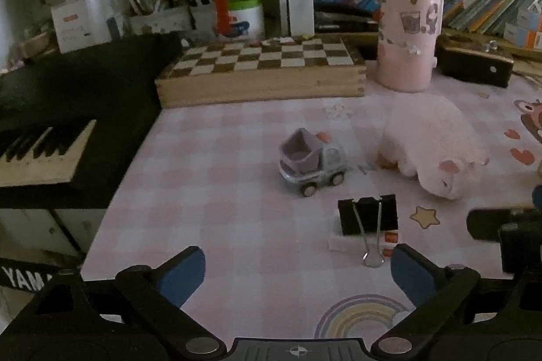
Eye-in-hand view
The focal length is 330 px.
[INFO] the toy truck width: 6.1 cm
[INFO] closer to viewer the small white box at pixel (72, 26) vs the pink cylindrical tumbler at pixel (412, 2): the pink cylindrical tumbler
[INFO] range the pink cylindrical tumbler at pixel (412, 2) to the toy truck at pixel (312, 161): 26.1 cm
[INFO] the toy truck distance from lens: 27.6 cm
